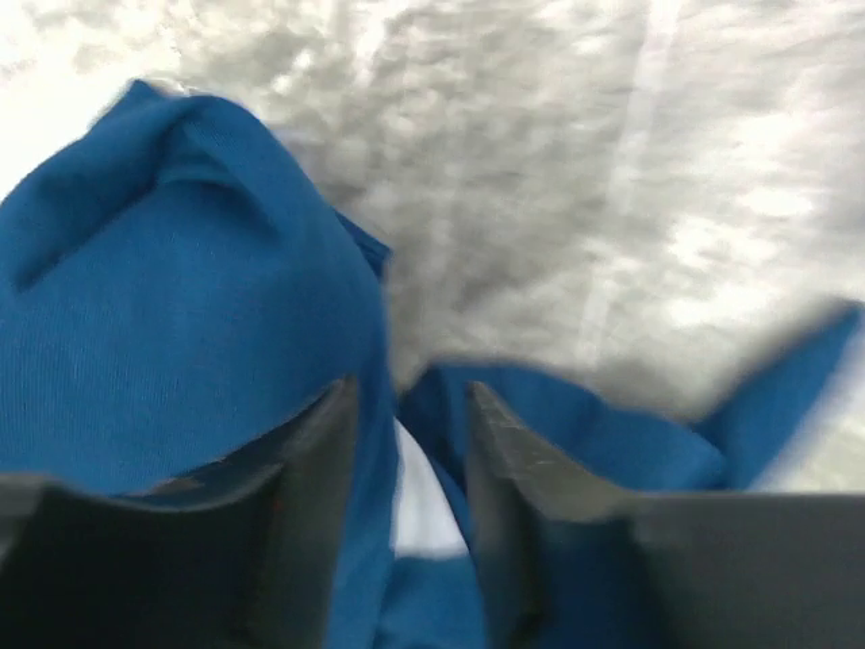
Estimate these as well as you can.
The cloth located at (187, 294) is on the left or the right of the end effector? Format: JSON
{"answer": "left"}
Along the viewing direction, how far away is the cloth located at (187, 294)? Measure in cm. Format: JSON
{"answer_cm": 14.0}
